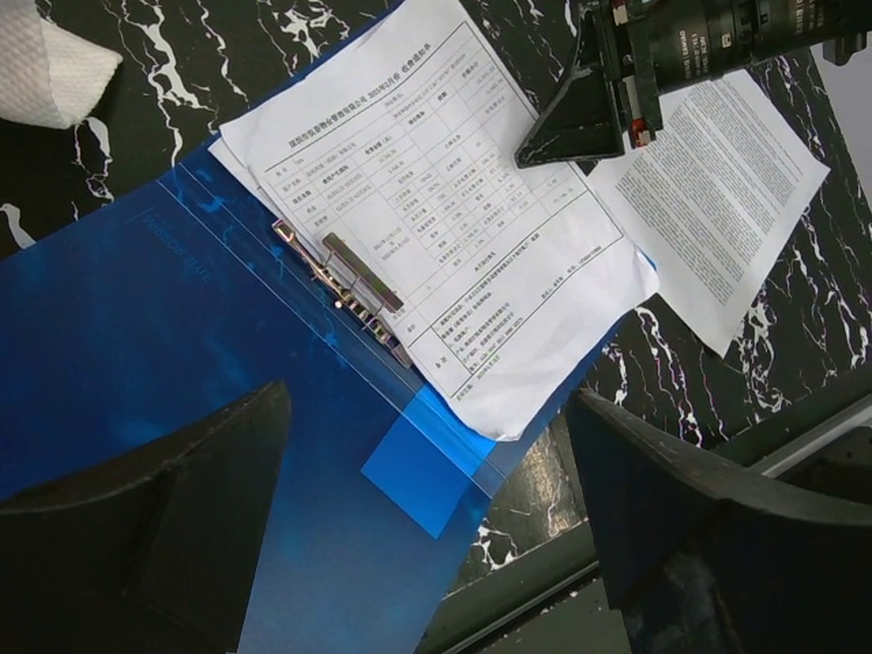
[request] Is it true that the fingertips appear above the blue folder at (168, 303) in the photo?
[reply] Nope.
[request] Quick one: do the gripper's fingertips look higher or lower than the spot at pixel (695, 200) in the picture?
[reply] Lower.
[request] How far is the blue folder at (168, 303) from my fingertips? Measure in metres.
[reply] approx 0.247m
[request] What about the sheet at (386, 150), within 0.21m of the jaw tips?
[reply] Nope.
